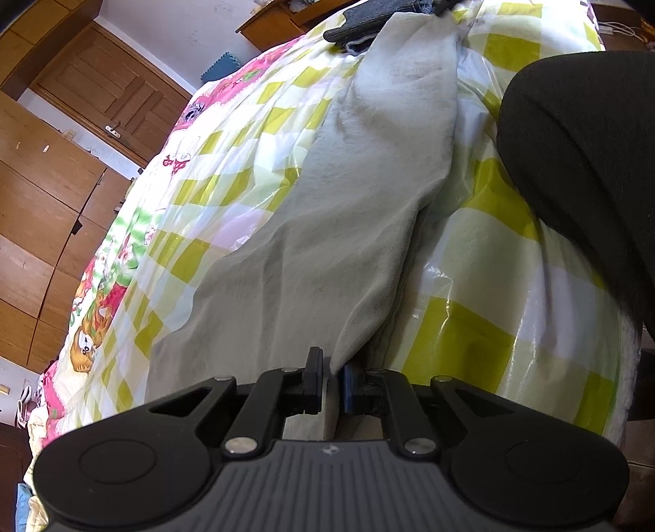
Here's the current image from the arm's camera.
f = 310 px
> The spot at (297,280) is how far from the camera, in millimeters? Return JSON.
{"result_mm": 194}
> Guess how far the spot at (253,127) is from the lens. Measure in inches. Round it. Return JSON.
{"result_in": 17}
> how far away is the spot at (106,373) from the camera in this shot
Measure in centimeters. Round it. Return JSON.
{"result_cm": 38}
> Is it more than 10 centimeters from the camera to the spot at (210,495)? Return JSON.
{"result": false}
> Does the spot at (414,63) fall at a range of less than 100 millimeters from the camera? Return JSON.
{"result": false}
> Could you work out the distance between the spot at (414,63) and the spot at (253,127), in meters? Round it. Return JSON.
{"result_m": 0.30}
